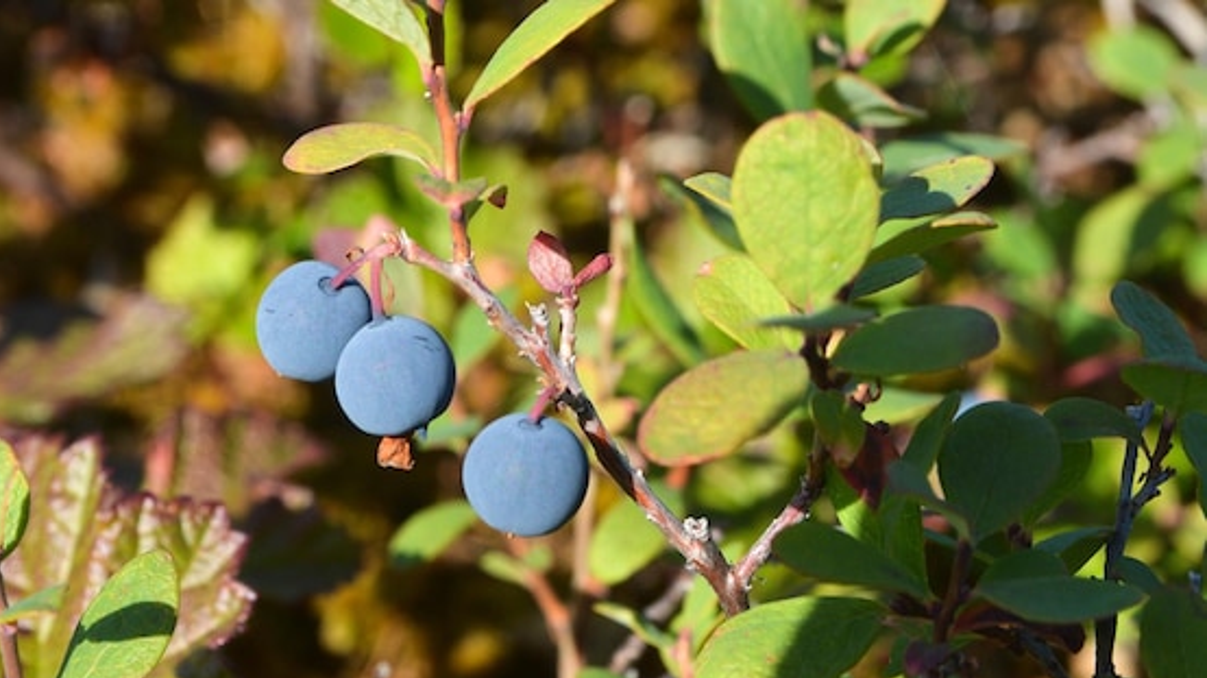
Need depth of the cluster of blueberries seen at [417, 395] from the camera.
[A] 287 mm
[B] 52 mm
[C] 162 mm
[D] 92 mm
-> [C] 162 mm
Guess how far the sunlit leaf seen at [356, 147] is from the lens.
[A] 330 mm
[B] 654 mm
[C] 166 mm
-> [C] 166 mm
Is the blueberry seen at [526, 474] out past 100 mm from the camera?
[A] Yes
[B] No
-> [A] Yes
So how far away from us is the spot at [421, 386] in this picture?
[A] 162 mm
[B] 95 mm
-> [A] 162 mm
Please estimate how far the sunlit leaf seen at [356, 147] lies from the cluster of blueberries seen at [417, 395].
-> 19 mm
